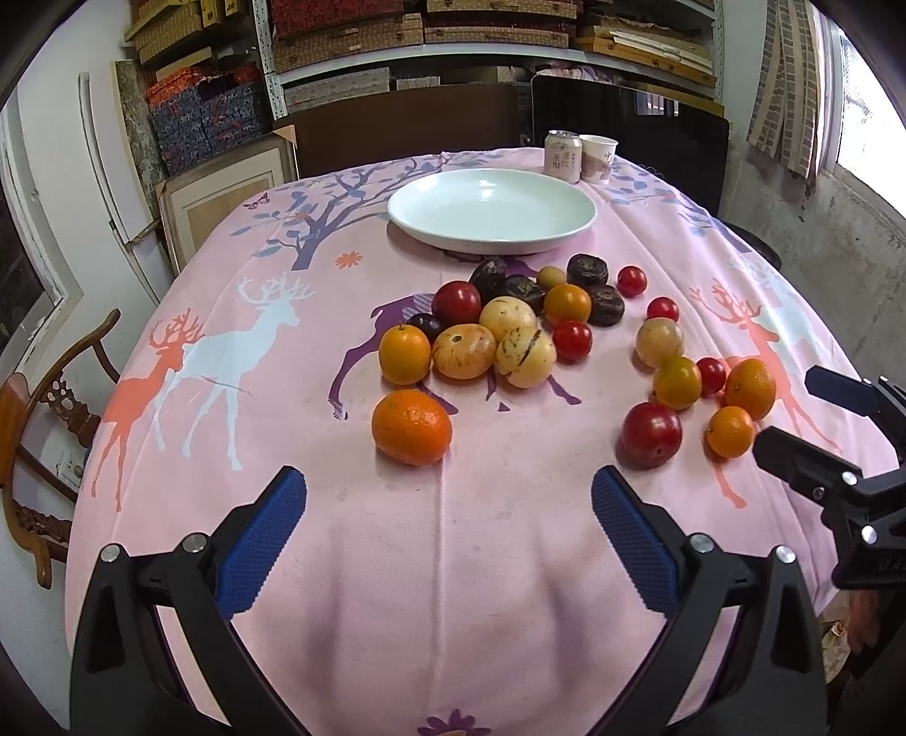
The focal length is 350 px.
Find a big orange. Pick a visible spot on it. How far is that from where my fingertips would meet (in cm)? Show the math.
Where the fingertips would meet: pixel (447, 464), depth ≈ 13.1 cm
Big orange: pixel (411, 427), depth ≈ 18.2 cm
Forward = object depth − fingertip depth = 18.2 − 13.1 = 5.1 cm
Right of the fingertips ≈ -1.9 cm
Down from the fingertips ≈ -0.7 cm
Straight-line distance = √(forward² + right² + down²) = √(5.1² + (-1.9)² + (-0.7)²) = 5.5 cm
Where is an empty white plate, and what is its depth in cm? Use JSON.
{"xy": [492, 210], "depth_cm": 42.3}
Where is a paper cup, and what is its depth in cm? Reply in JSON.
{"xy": [597, 158], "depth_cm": 47.7}
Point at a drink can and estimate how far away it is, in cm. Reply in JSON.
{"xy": [563, 155], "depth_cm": 47.1}
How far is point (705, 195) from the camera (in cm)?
109.9
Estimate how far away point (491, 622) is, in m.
0.140
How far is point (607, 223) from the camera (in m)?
0.405
